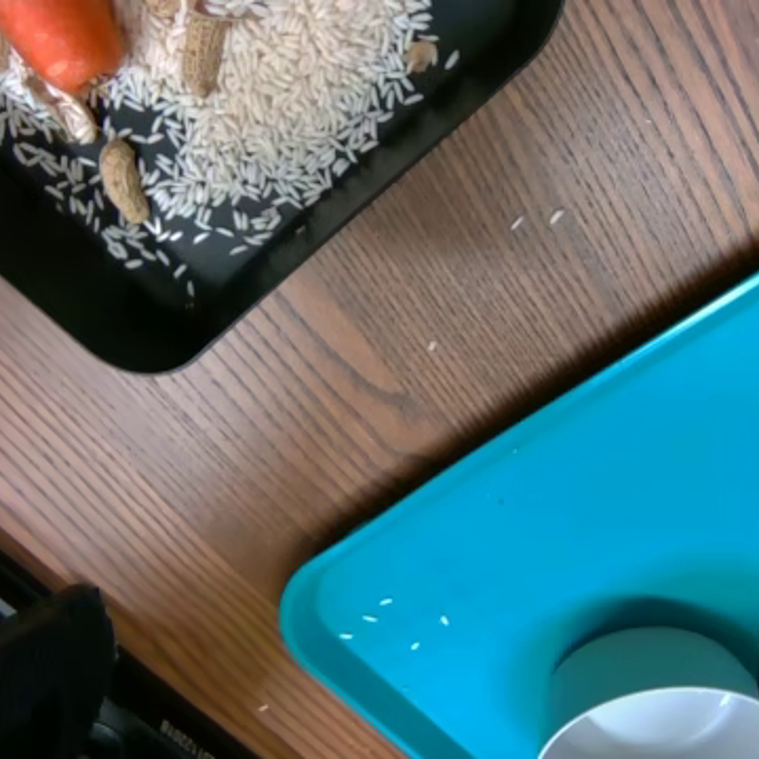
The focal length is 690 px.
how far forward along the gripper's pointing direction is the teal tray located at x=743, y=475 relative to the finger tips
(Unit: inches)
Approximately 6.6 in.
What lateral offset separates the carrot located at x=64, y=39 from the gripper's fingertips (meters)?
Roughly 0.103 m left.
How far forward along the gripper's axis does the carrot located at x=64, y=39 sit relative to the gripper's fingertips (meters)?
0.139 m forward.
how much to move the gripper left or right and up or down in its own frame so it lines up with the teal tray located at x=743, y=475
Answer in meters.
Go 0.127 m right and 0.088 m down.
